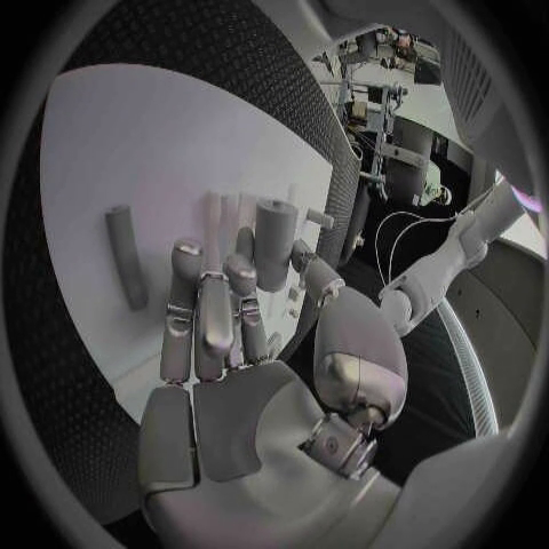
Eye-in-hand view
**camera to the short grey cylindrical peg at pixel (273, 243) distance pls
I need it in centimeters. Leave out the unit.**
11.2

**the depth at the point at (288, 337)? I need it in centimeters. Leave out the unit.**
41.3

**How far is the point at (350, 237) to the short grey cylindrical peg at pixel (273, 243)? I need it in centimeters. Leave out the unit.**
142.3

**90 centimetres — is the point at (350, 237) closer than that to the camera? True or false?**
false

